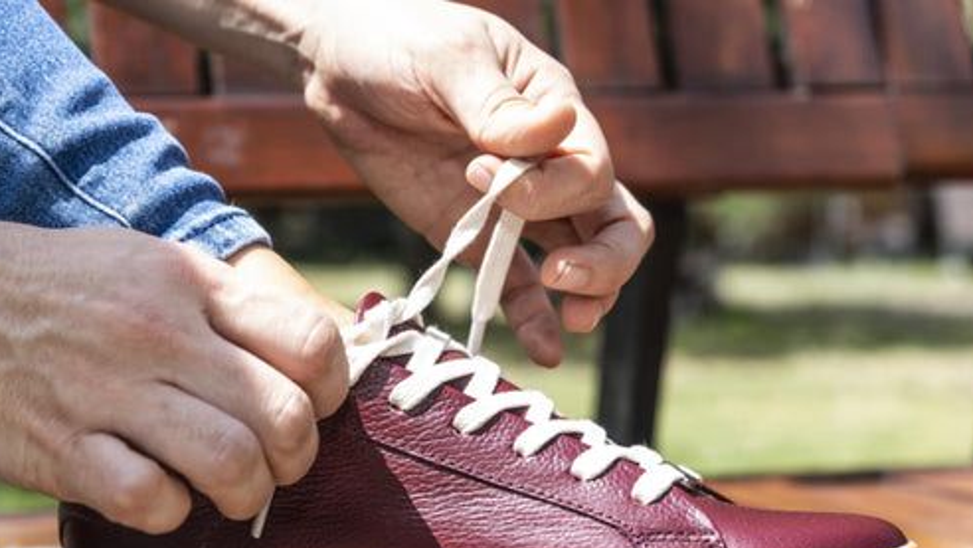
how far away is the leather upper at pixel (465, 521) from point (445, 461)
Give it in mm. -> 21
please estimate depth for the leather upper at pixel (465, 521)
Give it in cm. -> 81.2
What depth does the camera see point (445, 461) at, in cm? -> 81.7
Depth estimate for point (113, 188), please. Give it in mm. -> 817
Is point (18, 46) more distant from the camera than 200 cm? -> nope
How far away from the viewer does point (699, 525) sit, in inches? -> 31.9
